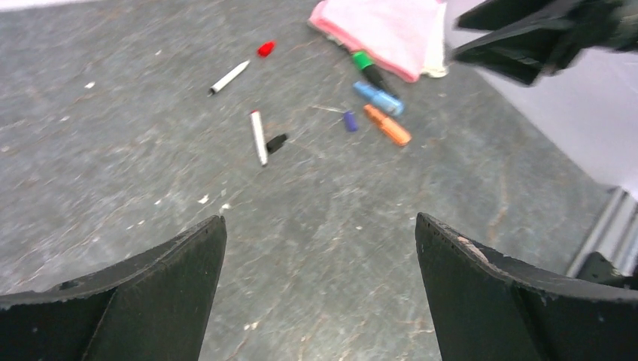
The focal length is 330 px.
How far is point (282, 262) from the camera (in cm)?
35.0
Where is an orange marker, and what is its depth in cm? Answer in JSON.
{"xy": [384, 122], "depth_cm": 48.8}
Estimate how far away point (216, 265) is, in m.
0.134
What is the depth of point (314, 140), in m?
0.447
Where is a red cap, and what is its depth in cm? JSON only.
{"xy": [264, 50], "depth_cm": 49.3}
